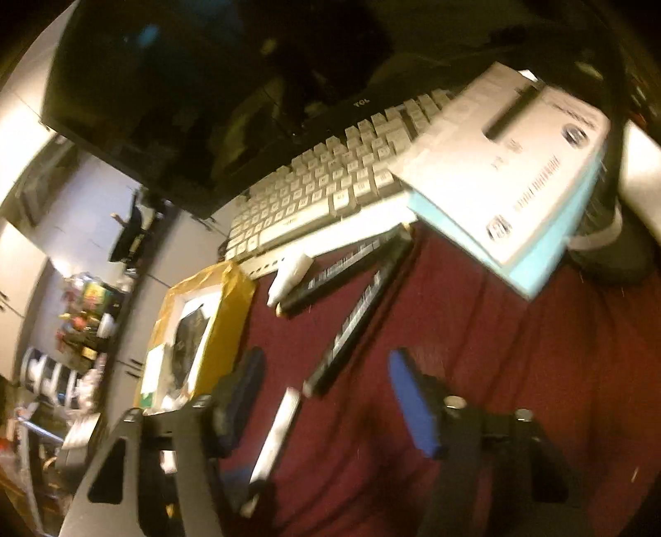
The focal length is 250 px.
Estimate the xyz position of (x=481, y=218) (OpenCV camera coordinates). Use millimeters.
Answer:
(103, -45, 142)

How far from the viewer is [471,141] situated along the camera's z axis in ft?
0.509

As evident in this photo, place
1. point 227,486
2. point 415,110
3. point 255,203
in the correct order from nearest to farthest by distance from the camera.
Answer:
point 227,486
point 415,110
point 255,203

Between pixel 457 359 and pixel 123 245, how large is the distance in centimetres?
138.8

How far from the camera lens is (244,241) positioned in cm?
32.9

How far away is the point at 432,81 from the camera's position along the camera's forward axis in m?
0.197

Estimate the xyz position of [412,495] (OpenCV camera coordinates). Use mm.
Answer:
(52, 127, 107)

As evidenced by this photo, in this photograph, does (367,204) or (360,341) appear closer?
(360,341)

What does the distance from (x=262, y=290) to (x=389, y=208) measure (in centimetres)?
17.0

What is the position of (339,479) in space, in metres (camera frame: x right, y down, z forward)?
(0.009, 0.135, 0.139)

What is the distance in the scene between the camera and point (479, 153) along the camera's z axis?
14.9 cm

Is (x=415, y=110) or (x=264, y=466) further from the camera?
(x=415, y=110)

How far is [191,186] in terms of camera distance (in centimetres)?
36.6

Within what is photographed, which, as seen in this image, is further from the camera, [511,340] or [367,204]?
[367,204]

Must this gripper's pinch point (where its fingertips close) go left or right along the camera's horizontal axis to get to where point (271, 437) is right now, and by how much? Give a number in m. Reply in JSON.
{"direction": "left", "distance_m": 0.046}

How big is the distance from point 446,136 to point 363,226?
0.387 ft

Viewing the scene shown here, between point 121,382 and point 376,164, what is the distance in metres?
1.101

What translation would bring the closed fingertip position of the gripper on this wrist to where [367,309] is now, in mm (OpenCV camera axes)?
(29, -19, 55)

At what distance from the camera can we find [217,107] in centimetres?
23.9

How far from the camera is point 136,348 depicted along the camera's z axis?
0.788 m

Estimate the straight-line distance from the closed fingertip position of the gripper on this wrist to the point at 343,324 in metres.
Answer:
0.062

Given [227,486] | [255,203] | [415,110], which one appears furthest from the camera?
[255,203]

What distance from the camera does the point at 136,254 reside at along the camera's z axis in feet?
3.365

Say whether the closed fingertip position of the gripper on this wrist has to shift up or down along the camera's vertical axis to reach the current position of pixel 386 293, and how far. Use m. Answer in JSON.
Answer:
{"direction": "up", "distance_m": 0.031}

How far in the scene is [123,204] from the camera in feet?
3.798

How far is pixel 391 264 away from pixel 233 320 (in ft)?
0.593

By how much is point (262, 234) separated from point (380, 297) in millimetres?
186
